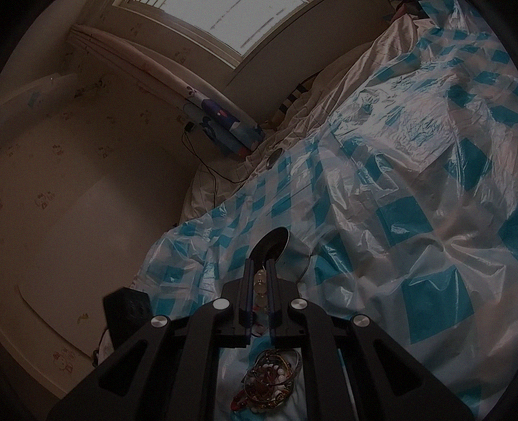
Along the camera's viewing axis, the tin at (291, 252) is 26.8 cm out.
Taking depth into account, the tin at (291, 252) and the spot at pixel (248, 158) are 75.4 cm apart.
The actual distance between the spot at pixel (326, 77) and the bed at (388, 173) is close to 80.3 cm.
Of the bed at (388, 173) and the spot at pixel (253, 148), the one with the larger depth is the spot at pixel (253, 148).
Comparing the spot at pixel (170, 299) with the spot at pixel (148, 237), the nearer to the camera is the spot at pixel (170, 299).
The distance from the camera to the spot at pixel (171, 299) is 46.9 cm.
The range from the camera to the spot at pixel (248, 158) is 93.7 cm.
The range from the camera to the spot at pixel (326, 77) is 73.4 cm.
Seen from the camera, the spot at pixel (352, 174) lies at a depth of 29.1 cm.
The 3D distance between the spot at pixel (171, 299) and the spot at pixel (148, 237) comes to 58.2 cm.
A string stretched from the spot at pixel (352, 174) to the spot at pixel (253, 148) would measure 74.7 cm.
